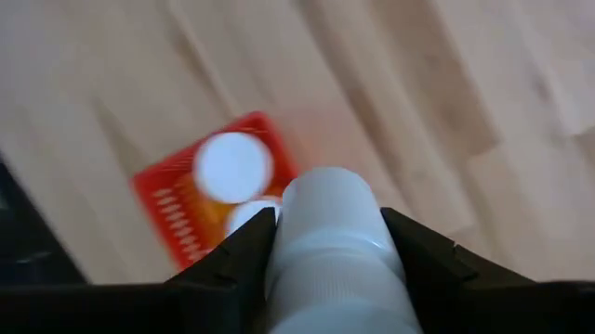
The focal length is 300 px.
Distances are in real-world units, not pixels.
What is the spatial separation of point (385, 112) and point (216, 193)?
0.470 feet

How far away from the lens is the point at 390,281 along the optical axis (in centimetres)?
6.6

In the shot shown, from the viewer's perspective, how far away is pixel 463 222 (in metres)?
0.247

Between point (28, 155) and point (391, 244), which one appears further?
point (28, 155)

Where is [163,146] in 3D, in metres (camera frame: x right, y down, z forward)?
(-0.124, -0.020, 0.271)

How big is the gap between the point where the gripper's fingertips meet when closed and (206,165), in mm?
110

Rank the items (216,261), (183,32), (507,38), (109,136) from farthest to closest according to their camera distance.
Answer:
(109,136) → (183,32) → (507,38) → (216,261)

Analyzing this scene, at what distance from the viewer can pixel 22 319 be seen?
0.036 meters

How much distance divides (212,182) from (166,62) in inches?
5.20

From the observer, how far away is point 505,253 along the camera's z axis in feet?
0.809

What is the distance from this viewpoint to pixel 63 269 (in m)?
0.310

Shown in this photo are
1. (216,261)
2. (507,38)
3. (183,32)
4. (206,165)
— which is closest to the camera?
(216,261)

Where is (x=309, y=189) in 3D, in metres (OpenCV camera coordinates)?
(0.003, 0.007, 0.100)

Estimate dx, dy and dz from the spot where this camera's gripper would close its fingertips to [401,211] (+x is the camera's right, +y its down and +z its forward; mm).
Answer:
(73, 18, 143)

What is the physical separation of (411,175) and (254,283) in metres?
0.202

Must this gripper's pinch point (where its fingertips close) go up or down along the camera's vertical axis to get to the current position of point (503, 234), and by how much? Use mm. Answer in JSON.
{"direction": "down", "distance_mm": 35}

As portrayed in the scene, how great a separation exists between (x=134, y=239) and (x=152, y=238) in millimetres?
20

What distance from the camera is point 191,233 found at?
9.29 inches

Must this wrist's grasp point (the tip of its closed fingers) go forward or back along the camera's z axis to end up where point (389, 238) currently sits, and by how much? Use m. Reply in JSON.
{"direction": "back", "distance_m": 0.027}

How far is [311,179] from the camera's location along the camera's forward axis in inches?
4.23

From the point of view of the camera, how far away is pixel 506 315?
0.048 meters

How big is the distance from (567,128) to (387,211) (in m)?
0.214

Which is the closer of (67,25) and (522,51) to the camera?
(522,51)

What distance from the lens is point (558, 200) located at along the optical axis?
9.18 inches

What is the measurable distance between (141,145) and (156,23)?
0.347 ft

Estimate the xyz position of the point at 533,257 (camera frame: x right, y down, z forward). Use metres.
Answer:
(0.190, 0.073, 0.244)

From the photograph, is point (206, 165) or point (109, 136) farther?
point (109, 136)
